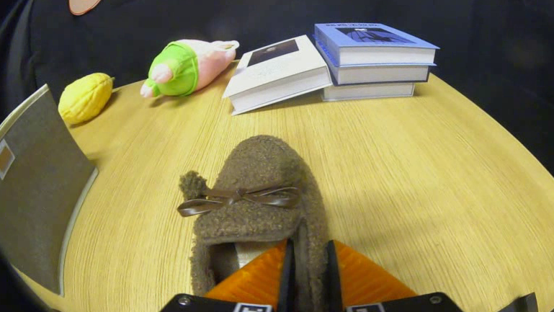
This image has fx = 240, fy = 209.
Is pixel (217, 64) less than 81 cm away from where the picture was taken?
yes

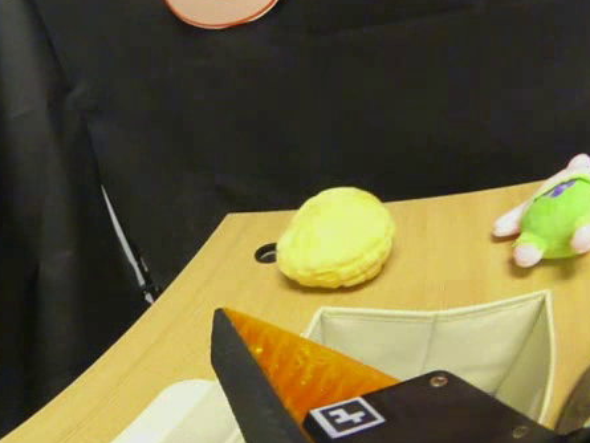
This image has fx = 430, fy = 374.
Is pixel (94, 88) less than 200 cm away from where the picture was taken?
yes

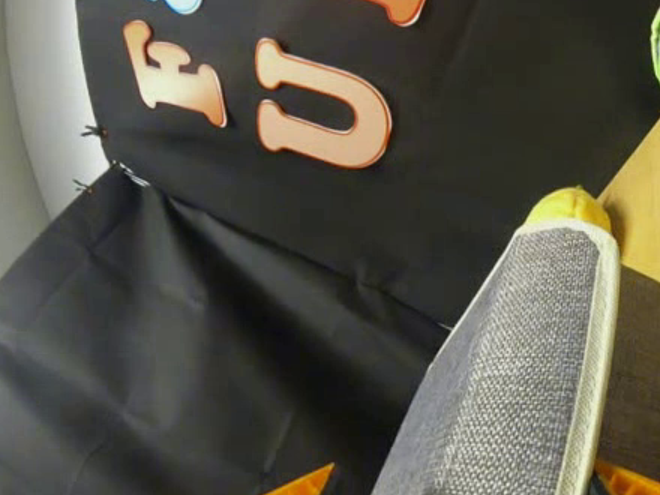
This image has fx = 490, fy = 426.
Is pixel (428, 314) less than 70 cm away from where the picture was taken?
no

